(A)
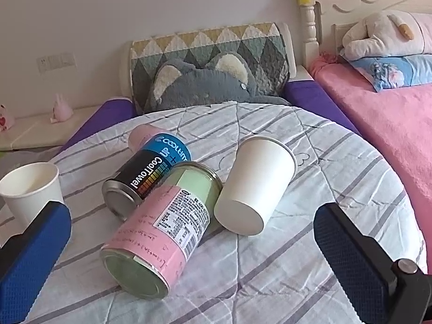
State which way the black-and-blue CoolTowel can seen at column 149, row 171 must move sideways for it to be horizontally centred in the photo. right
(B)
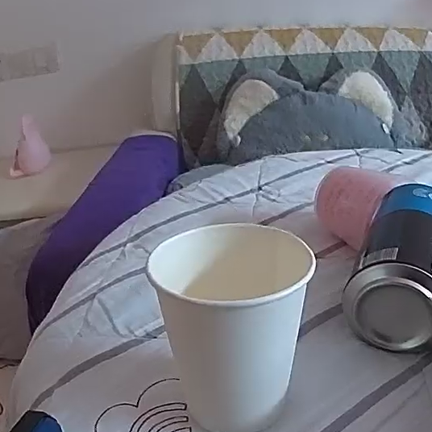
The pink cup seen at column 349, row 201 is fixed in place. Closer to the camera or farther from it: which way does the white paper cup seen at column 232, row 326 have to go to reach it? farther
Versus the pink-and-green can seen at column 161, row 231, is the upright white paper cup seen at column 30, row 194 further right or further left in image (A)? left
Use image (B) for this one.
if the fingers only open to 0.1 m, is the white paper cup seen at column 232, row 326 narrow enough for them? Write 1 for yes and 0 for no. 1
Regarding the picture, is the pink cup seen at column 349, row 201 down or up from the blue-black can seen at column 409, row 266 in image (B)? up
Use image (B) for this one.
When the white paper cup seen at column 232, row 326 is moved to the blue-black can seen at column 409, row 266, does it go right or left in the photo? right
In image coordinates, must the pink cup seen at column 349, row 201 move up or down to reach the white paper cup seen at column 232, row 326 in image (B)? down
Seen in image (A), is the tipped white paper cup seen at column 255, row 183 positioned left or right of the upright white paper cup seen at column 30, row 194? right
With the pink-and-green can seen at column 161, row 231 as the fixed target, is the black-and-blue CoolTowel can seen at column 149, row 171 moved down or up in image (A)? down
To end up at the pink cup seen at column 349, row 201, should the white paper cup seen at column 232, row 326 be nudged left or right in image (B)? right
